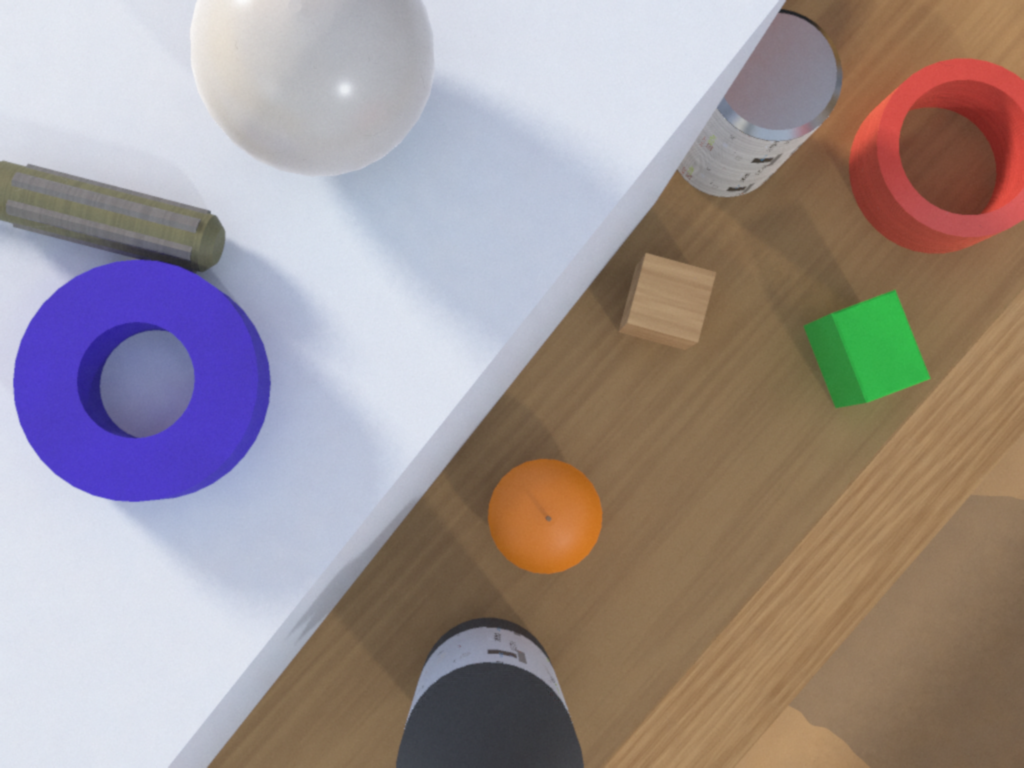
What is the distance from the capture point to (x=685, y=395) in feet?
2.158

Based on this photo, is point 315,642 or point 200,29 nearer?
point 200,29

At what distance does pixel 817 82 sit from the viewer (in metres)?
0.548

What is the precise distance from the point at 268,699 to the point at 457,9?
432 mm

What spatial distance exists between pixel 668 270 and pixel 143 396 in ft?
1.168

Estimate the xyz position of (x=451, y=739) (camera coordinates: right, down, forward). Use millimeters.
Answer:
(-23, 134, 428)

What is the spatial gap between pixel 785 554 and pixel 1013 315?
3.484 ft

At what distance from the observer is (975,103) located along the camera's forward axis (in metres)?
0.654

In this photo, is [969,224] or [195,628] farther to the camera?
[969,224]

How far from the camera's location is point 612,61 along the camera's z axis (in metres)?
0.341

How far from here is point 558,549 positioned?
0.596m

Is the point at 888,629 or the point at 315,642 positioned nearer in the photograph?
the point at 315,642

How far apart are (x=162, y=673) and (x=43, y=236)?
13.2cm

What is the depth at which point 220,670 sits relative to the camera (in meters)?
0.325

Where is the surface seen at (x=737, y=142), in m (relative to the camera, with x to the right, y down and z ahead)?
(0.112, -0.120, 0.565)

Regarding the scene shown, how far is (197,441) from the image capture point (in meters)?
0.311

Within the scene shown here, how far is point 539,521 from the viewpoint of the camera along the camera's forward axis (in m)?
0.593
